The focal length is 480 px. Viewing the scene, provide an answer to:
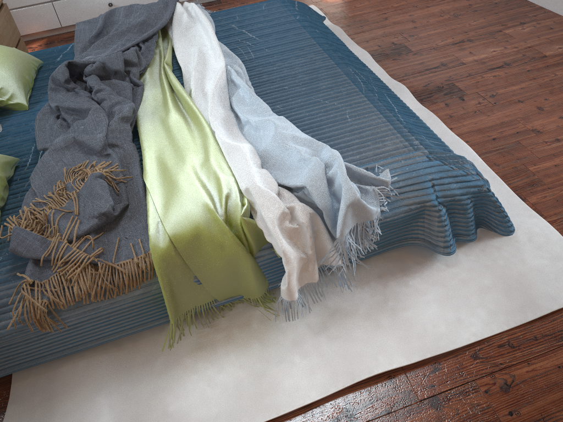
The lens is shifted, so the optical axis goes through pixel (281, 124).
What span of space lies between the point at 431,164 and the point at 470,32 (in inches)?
65.6

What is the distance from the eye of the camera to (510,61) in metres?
2.60

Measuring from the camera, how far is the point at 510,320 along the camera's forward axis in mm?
1391

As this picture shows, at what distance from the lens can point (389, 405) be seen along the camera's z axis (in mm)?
1250

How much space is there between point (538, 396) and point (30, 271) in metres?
1.39

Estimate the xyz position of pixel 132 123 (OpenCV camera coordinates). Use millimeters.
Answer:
(-569, -2, 1828)

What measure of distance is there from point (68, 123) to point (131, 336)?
0.82 meters

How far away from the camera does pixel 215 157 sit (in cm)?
154

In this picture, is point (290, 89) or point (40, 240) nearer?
point (40, 240)

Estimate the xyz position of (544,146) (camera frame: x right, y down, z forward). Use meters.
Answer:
(1.10, 0.09, 2.01)

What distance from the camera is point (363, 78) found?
2076 millimetres

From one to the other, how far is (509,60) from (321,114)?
1358mm

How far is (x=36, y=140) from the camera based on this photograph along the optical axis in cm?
180

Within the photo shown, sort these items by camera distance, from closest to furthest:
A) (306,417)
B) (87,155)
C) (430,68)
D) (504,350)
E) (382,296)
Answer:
1. (306,417)
2. (504,350)
3. (382,296)
4. (87,155)
5. (430,68)

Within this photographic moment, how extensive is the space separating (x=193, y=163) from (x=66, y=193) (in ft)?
1.35

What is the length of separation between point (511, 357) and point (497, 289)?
0.21m

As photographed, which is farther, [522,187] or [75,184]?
[522,187]

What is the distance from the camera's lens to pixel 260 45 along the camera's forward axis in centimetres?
243

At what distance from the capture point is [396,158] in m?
1.59

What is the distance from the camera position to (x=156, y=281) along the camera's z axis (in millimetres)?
1386

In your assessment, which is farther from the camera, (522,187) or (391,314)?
(522,187)

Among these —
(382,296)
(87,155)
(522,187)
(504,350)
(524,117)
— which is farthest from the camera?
(524,117)

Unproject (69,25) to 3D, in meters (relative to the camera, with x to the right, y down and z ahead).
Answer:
(-1.63, -0.76, 3.68)
